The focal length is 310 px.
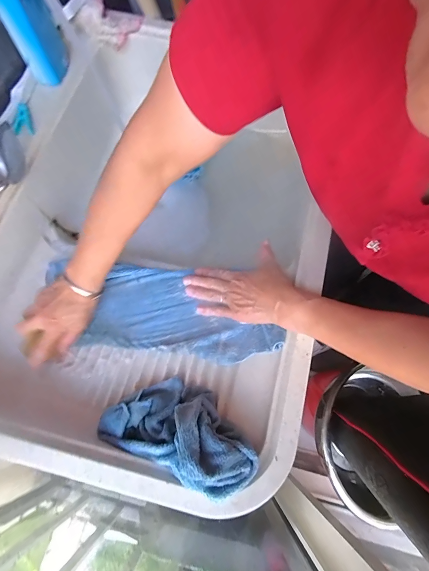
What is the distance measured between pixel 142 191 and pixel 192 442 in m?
0.296

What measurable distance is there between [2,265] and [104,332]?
214 millimetres

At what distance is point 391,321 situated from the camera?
32.9 centimetres

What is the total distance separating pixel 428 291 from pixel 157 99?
1.020ft

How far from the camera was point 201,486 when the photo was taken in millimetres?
334

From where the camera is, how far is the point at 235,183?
0.605 metres

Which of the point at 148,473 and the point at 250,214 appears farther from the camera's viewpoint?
the point at 250,214

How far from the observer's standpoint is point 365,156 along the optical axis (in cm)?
24.0

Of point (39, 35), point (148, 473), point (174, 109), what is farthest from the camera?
point (39, 35)

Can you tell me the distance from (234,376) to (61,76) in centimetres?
62.5

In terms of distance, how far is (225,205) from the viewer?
24.39 inches

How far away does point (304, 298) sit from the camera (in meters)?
0.387

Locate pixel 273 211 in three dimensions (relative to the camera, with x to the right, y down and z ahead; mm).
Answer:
(119, -148, 617)

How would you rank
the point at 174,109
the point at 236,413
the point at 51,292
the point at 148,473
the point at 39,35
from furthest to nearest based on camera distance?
the point at 39,35 → the point at 51,292 → the point at 236,413 → the point at 148,473 → the point at 174,109

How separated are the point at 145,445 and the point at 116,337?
0.169 m

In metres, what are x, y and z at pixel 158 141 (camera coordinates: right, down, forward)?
(-0.055, -0.142, 0.308)

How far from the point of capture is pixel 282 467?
1.185 ft

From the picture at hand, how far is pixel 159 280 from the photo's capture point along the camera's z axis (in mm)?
508

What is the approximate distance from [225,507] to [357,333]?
0.252 m

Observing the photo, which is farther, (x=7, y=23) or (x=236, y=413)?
(x=7, y=23)

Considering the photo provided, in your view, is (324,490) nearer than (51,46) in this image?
No

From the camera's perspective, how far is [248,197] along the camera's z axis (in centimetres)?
61.5

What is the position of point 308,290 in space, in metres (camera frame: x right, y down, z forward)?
(0.136, 0.008, 0.438)
